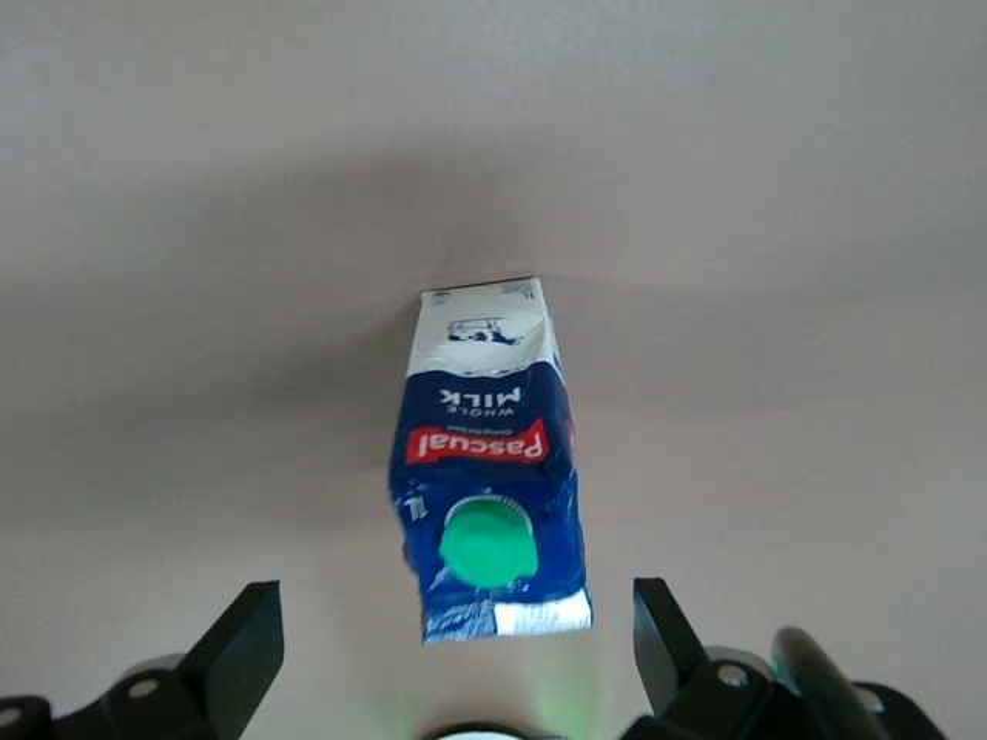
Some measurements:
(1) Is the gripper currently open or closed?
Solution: The gripper is open.
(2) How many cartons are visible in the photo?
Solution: There is one carton.
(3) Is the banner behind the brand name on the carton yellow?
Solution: No, the banner is red.
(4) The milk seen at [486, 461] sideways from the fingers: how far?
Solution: right 0.3 inches
